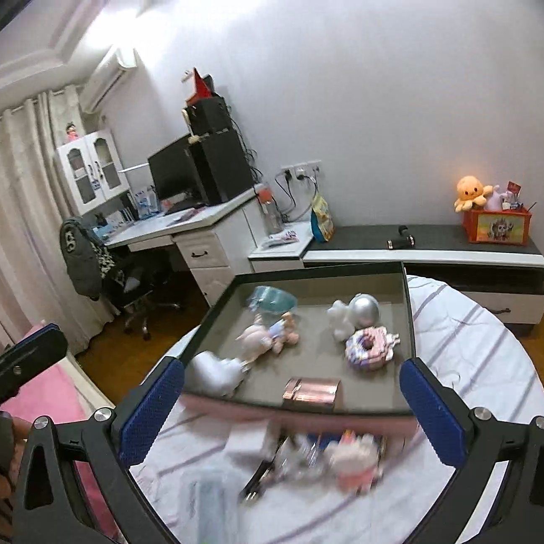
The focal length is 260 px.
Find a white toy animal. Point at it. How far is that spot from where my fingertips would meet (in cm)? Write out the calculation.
Where the fingertips would meet: pixel (292, 357), depth ≈ 12.9 cm
White toy animal: pixel (337, 312), depth ≈ 30.6 cm
Forward = object depth - fingertip depth = 30.6 - 12.9 = 17.7 cm
Right of the fingertips ≈ 5.6 cm
Down from the fingertips ≈ -0.5 cm
Distance = √(forward² + right² + down²) = √(17.7² + 5.6² + (-0.5)²) = 18.6 cm
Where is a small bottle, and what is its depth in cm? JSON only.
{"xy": [273, 218], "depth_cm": 143.5}
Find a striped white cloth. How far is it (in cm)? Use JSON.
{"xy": [463, 342], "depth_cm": 25.9}
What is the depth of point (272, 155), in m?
1.328
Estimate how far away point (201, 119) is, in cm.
104.5
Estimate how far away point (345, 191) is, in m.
1.291
